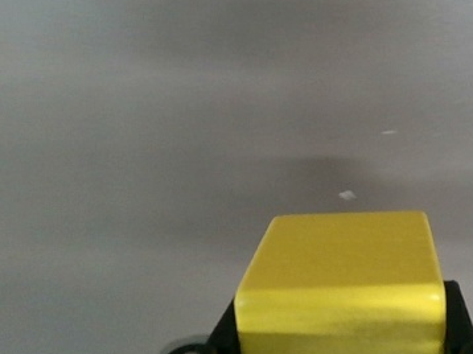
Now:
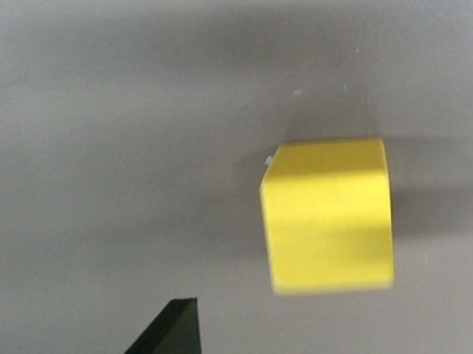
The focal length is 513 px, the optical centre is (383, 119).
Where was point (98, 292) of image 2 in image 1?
[153, 283]
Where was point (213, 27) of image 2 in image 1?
[319, 49]
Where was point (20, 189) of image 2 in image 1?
[100, 171]
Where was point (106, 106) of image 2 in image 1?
[199, 106]
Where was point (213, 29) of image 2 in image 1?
[319, 51]
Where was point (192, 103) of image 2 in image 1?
[283, 119]
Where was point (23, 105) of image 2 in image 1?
[120, 91]
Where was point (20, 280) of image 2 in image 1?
[82, 257]
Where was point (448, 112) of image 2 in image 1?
out of view
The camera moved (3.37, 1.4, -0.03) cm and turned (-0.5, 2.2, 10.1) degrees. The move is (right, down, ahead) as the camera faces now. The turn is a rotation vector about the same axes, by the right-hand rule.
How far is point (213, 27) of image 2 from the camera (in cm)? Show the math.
Same point in image 1: (319, 49)
Lens distortion: small
Corrected for the turn = (319, 49) rotated by (0.5, -2.2, -10.1) degrees = (287, 58)
Disparity in x = 287 - 213 = 74 px
Pixels from centre = 287 - 383 = -96 px
Depth = (focal length × move right - pixels from centre × move ahead) / disparity = (513 × 3.37 - (-96) × (-0.03)) / 74 = (1728.81 - 2.88) / 74 = 1725.93 / 74 = 23.3 cm
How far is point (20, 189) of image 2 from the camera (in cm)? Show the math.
Same point in image 1: (100, 171)
Lens distortion: too large to triangulate
Estimated depth ≈ 24.3 cm
